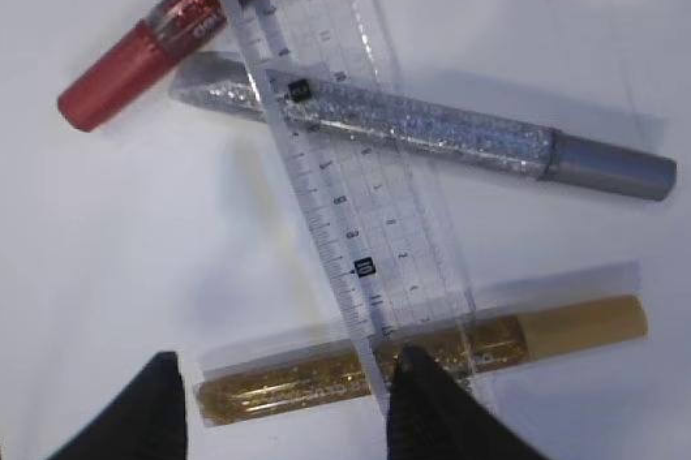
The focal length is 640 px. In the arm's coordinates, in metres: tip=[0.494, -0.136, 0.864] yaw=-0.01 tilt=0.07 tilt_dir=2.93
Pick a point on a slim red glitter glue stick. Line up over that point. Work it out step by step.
Slim red glitter glue stick: pixel (179, 26)
Where the gripper would land: (297, 222)
Error right in the picture ≈ -0.030 m
Error up in the picture ≈ 0.055 m
Picture right, in the arm's axes = (cos(yaw), sin(yaw)) = (cos(-0.01), sin(-0.01)) = (1.000, -0.010)
Picture up, in the arm's axes = (-sin(yaw), cos(yaw)) = (0.010, 1.000)
Move = error right × picture right + error up × picture up = -0.030 × (1.000, -0.010) + 0.055 × (0.010, 1.000) = (-0.029, 0.055) m
Target = tip + move = (0.494, -0.136) + (-0.029, 0.055) = (0.465, -0.081) m
Length of the move = √((-0.029)² + 0.055²) = 0.062 m
Lined up before moving (within 0.02 m)? 0.062 ≥ 0.02, so no
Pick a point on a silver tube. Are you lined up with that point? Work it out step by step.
Silver tube: pixel (494, 143)
Where the gripper would land: (297, 222)
Error right in the picture ≈ 0.051 m
Error up in the picture ≈ 0.027 m
Picture right, in the arm's axes = (cos(yaw), sin(yaw)) = (cos(-0.01), sin(-0.01)) = (1.000, -0.010)
Picture up, in the arm's axes = (-sin(yaw), cos(yaw)) = (0.010, 1.000)
Move = error right × picture right + error up × picture up = 0.051 × (1.000, -0.010) + 0.027 × (0.010, 1.000) = (0.051, 0.026) m
Target = tip + move = (0.494, -0.136) + (0.051, 0.026) = (0.545, -0.110) m
Length of the move = √(0.051² + 0.026²) = 0.057 m
Lined up (within 0.02 m)? 0.057 ≥ 0.02, so no
